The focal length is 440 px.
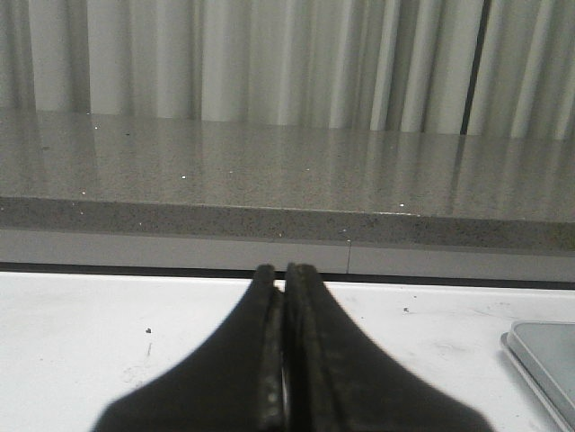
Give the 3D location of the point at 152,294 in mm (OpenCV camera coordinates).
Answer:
(-155, 112, 504)

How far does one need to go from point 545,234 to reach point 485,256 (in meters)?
0.074

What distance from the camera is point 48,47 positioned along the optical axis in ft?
3.304

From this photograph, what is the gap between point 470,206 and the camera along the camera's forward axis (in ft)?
1.885

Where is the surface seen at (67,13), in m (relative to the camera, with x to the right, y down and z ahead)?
(-0.497, -0.410, 1.003)

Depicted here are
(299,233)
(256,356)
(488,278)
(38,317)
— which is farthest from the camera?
(488,278)

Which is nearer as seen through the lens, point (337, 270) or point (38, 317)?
point (38, 317)

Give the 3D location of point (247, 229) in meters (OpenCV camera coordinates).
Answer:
(-0.049, 0.040, 0.534)

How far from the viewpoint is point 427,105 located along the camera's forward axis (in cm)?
109.1

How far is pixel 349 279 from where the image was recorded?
1.866ft

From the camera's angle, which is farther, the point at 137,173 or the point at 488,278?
the point at 137,173

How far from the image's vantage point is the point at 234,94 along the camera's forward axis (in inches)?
42.14

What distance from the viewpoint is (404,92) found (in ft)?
3.563

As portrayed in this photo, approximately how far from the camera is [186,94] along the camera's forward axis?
1085mm

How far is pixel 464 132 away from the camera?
1.116 metres

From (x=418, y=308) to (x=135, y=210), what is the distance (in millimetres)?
349

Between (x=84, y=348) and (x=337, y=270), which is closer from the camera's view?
(x=84, y=348)

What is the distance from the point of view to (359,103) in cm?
111.0

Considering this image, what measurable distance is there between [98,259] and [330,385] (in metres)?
0.538

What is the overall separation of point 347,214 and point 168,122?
651 millimetres

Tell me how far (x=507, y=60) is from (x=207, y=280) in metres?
0.902

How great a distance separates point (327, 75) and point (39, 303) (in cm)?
79.7

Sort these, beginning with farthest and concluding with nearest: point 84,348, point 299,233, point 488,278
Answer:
point 488,278
point 299,233
point 84,348
